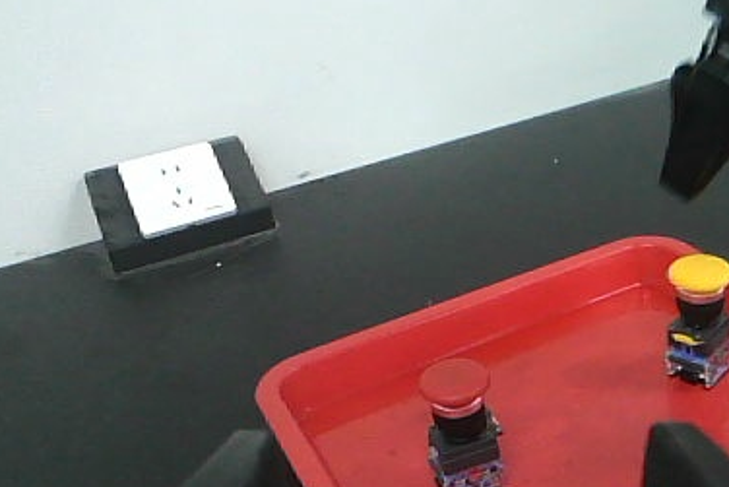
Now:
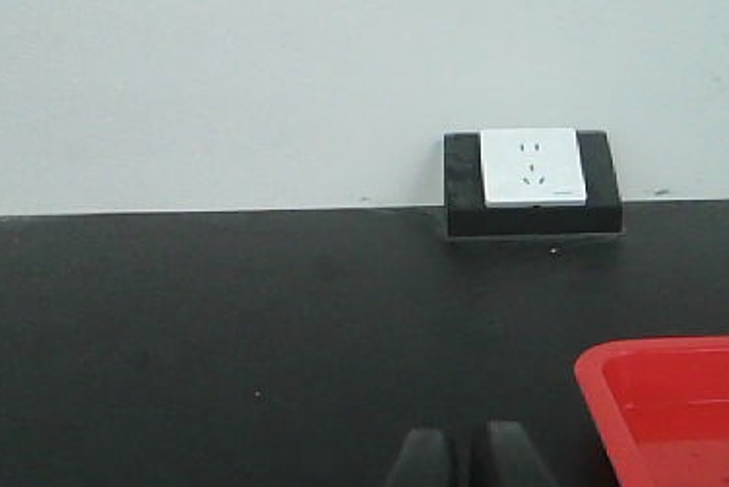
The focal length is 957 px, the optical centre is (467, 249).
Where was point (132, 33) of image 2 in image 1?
out of view
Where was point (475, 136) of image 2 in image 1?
[115, 170]
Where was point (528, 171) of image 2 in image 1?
[176, 195]
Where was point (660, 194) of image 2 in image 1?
[302, 177]
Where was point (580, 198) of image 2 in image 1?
[231, 208]
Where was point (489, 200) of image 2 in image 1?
[146, 232]
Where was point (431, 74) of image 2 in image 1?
[52, 122]
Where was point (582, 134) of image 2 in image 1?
[217, 144]
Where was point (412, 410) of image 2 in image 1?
[125, 470]
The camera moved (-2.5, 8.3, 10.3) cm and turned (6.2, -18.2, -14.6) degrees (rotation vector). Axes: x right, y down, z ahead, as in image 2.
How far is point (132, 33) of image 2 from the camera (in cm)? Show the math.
Same point in image 1: out of view, so can't triangulate
Depth by eye ≈ 81.6 cm
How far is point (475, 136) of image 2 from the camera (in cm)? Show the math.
Same point in image 1: (115, 170)
Lens distortion: small
With the camera's turn undone = (115, 170) rotated by (-6.2, 18.2, 14.6) degrees = (448, 232)
Parallax in y = 232 - 136 = 96 px
Pixels from centre = 232 - 249 = -17 px
Depth = (focal length · move down - pixels from centre · move ahead) / parallax = (957 · 8.3 - (-17) · 10.3) / 96 = (7943.1 - (-175.1)) / 96 = 8118.2 / 96 = 84.6 cm
